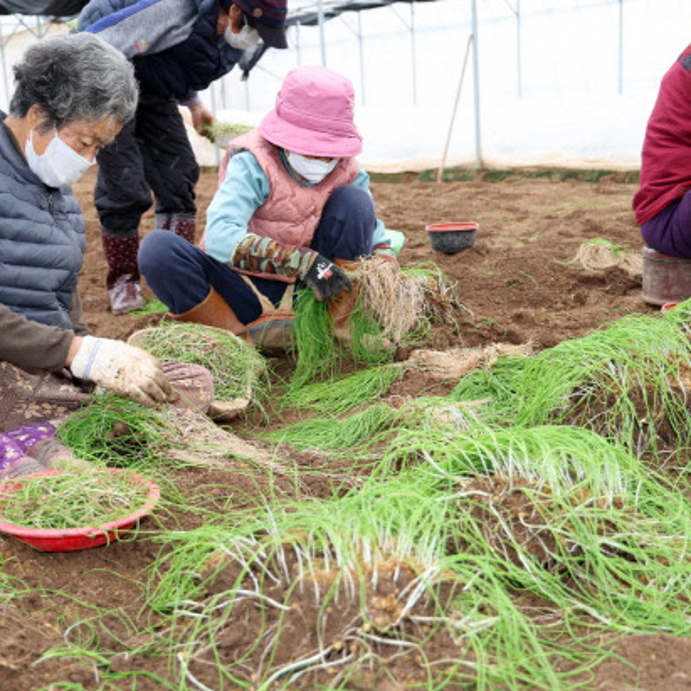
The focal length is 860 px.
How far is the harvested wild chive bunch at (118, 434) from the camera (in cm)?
209.2
